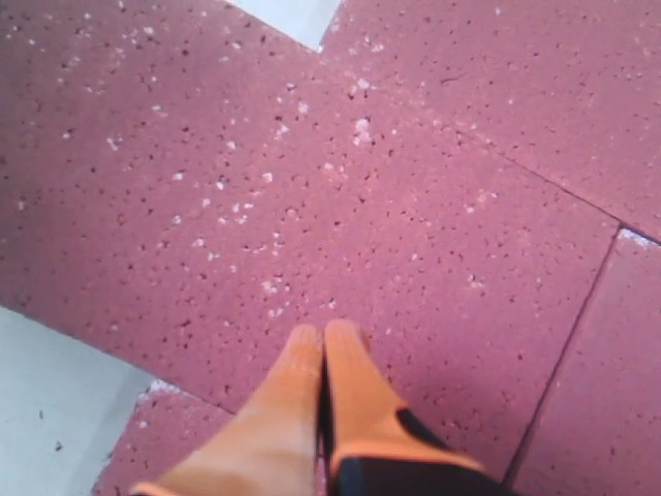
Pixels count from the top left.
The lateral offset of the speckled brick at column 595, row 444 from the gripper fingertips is 9.3cm to the right.
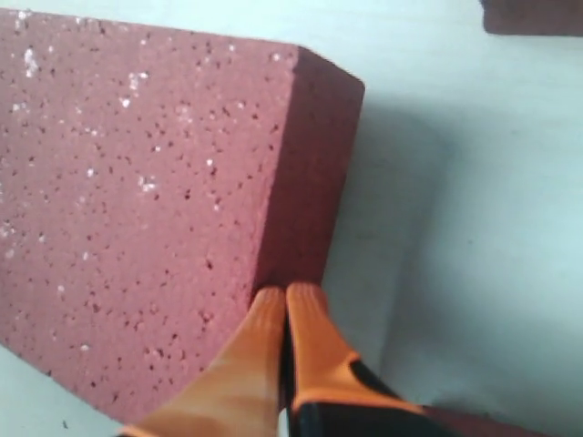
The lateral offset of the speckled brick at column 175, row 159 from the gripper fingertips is 3.1cm to the left.
